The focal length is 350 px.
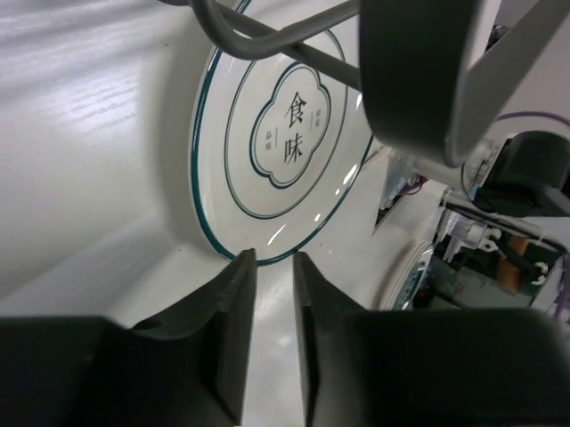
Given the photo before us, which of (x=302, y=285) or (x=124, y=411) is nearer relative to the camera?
(x=124, y=411)

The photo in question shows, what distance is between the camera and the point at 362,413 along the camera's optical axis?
40mm

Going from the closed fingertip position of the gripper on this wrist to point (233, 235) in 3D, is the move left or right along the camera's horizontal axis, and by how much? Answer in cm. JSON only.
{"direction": "left", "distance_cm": 2.5}

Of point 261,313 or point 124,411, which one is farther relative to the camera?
point 261,313

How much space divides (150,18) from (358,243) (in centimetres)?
33.7

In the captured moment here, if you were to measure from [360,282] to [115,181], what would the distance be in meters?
0.415

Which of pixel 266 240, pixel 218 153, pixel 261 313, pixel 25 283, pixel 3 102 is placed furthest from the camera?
pixel 261 313

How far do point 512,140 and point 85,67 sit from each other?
0.424 m

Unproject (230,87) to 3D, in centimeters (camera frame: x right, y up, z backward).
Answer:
(-2.7, 5.8, -16.0)

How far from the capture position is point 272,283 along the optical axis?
27.4 centimetres

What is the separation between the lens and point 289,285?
11.79 inches

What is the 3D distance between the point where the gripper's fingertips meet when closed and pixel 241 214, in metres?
0.062

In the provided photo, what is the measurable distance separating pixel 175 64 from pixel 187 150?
0.037m

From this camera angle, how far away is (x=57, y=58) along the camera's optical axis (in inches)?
4.03

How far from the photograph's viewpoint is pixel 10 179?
4.14 inches

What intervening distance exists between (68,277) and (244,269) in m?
0.072

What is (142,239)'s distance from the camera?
0.156 metres

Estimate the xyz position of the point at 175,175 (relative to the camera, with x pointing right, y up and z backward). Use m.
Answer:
(-0.051, 0.017, -0.156)

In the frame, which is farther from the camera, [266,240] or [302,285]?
[266,240]

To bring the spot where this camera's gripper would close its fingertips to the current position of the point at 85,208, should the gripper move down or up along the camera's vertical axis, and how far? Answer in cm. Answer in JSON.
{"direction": "up", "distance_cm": 2.0}

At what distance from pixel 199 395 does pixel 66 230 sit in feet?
0.305

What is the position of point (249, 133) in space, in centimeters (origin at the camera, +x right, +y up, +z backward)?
(-2.0, 4.2, -18.3)

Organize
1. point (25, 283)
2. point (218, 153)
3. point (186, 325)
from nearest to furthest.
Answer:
1. point (186, 325)
2. point (25, 283)
3. point (218, 153)

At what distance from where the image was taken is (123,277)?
15.6 centimetres

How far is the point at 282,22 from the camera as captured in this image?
0.170 meters

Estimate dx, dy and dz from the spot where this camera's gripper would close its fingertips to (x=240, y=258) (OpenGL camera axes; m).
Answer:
(-0.011, 0.002, 0.018)

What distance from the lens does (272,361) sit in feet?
1.124
